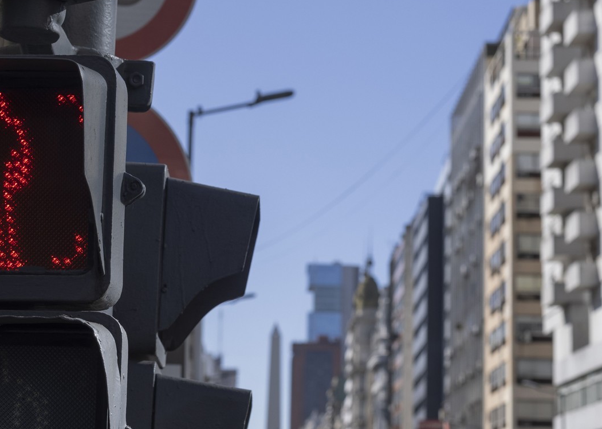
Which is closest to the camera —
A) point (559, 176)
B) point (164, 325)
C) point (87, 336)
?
point (87, 336)

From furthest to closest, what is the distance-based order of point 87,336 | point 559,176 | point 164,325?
1. point 559,176
2. point 164,325
3. point 87,336

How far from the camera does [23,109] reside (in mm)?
2939

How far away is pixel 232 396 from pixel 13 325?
780 mm

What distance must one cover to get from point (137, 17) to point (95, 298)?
5.40 meters

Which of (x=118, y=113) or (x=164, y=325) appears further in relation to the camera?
(x=164, y=325)

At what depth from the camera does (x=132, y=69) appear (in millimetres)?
3263

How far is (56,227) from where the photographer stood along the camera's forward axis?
114 inches

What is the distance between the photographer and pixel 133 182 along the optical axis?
3.03 metres

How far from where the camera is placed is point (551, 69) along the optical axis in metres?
73.0

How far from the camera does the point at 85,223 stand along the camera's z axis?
2903 millimetres

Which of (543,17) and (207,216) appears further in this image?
(543,17)

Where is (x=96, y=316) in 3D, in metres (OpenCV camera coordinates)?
(-0.39, 0.19, 2.87)

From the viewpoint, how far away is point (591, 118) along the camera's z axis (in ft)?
225

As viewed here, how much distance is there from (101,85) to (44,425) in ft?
2.18

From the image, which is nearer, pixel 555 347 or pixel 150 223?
pixel 150 223

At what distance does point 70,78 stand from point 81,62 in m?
0.09

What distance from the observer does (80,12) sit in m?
3.46

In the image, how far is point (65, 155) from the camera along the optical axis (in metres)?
2.92

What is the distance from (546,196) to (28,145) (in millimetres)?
72119

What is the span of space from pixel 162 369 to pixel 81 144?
1011 millimetres

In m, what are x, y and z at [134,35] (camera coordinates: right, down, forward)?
(-0.88, -0.95, 7.99)

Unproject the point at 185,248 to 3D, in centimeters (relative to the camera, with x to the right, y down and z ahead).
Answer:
(-27, 8, 350)
